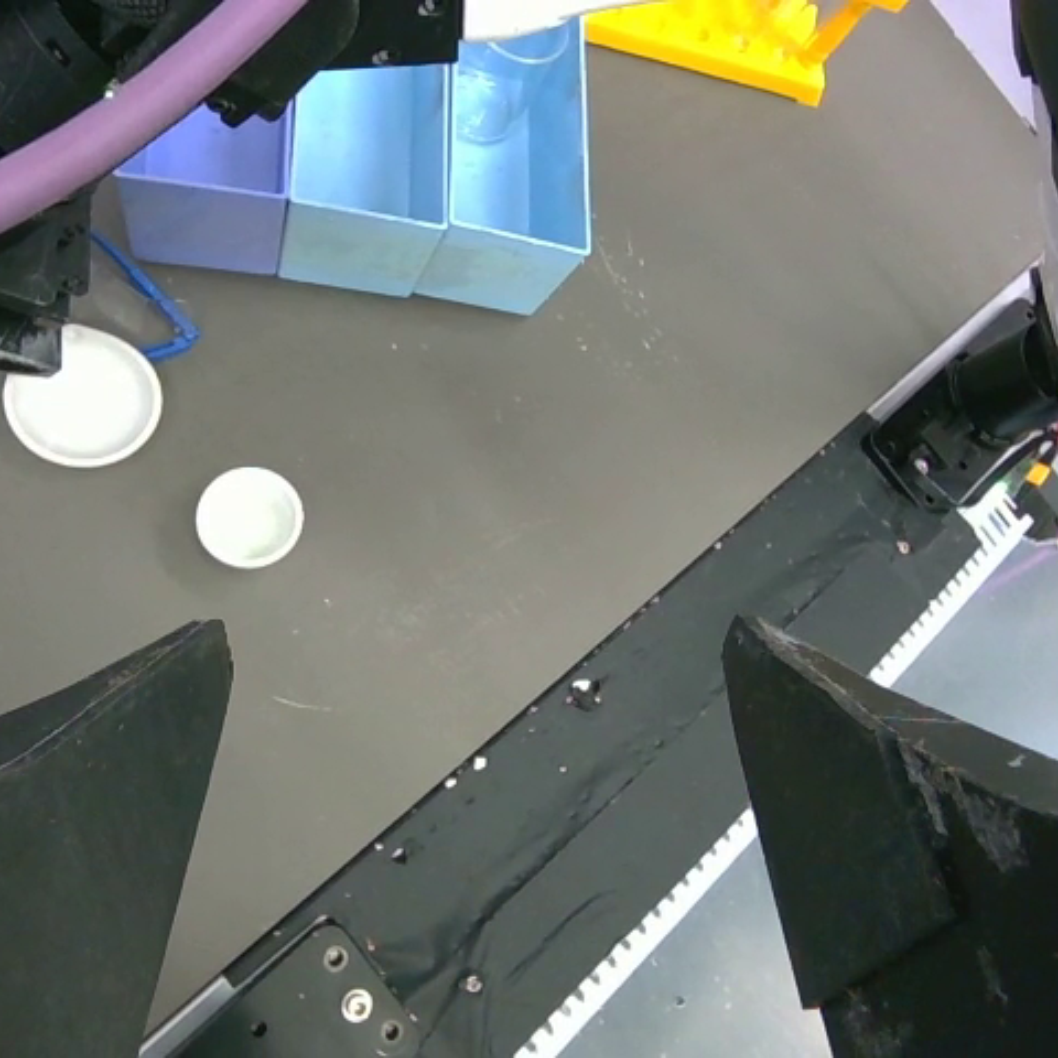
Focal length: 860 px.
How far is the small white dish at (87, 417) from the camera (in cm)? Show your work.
True span ≈ 6.5 cm
Edge pixels: (31, 450), (140, 354)
Span in pixels = √((140 − 31)² + (450 − 354)²) = 145 px
Depth = focal length × true span / span in pixels = 860 × 6.5 / 145 = 38.6 cm
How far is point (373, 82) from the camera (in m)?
0.496
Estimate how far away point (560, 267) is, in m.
0.439
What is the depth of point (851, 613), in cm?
50.0
